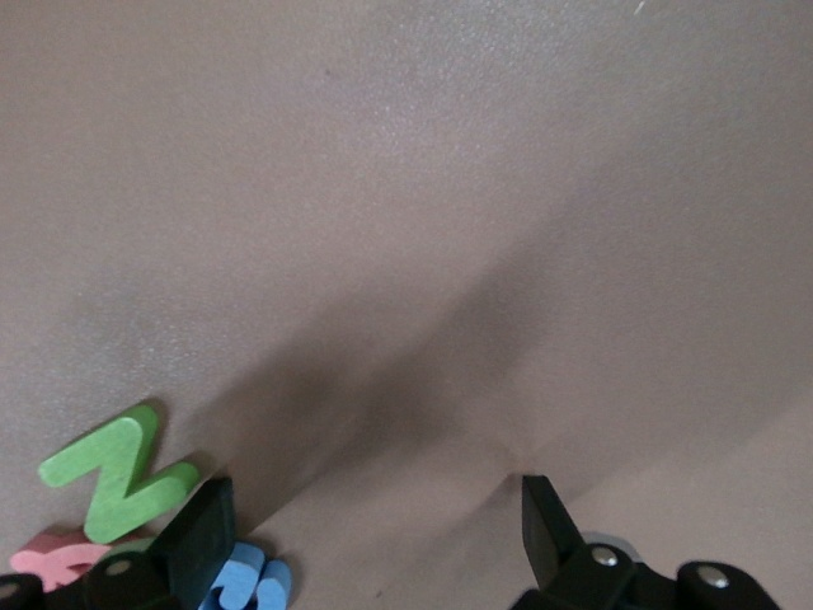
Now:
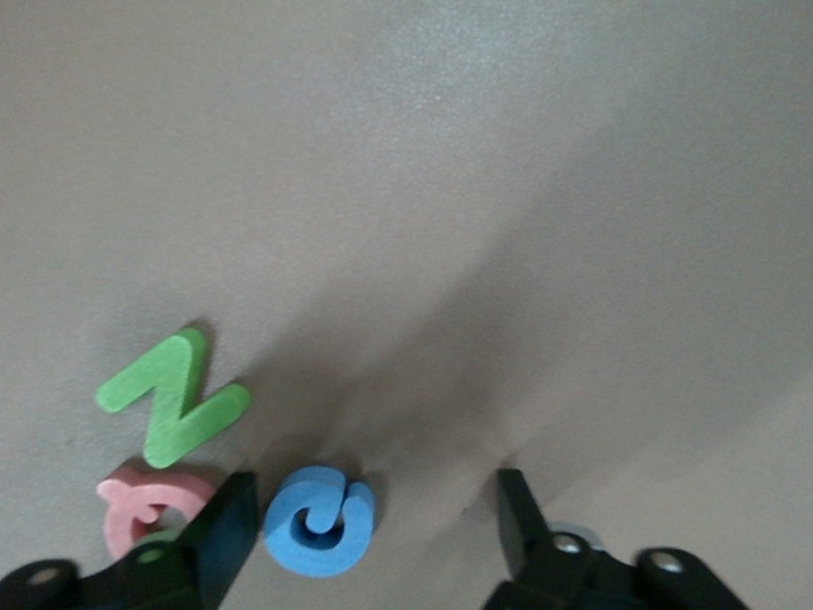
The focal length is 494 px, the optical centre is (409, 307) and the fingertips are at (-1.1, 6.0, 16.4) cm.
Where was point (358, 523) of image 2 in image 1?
[271, 602]
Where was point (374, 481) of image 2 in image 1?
[291, 561]
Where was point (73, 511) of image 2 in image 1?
out of view
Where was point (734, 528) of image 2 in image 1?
out of view
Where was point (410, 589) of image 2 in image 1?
out of view
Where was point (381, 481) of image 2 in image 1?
[298, 561]
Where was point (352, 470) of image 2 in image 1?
[271, 551]
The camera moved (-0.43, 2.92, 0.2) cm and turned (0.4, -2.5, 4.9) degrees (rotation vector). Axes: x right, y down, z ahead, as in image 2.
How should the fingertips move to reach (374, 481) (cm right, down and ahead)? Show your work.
In image 1: (291, 561)
Lens distortion: small
With the camera's turn undone = (291, 561) rotated by (-0.4, 2.5, -4.9) degrees = (335, 571)
Shift in y = 571 − 481 = 90 px
Pixels from centre = 571 − 307 = 264 px
Depth = (focal length × move down − pixels from centre × move ahead) / shift = (494 × 2.92 − 264 × 0.2) / 90 = (1442.48 − 52.8) / 90 = 1389.68 / 90 = 15.4 cm
Right of the camera = (x − centre x) × depth / focal length = (374 − 409) × 15.4 / 494 = -1.1 cm
Down from the camera = (y − centre y) × depth / focal length = (481 − 307) × 15.4 / 494 = 5.4 cm
Offset = (right, down, depth) − fingertips = (-1.1, 5.4, 15.4) − (-1.1, 6.0, 16.4) = (0.0, -0.6, -1.0) cm
Would the fingertips close on that exact spot? yes
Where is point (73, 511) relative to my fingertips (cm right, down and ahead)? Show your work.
In image 1: out of view, so can't triangulate
Depth ≈ 14.6 cm
Right of the camera ≈ -10.1 cm
Down from the camera ≈ 6.1 cm
Offset = (right, down, depth) − fingertips = (-10.1, 6.1, 14.6) − (-1.1, 6.0, 16.4) = (-9.0, 0.1, -1.8) cm
Would the fingertips close on that exact spot? no
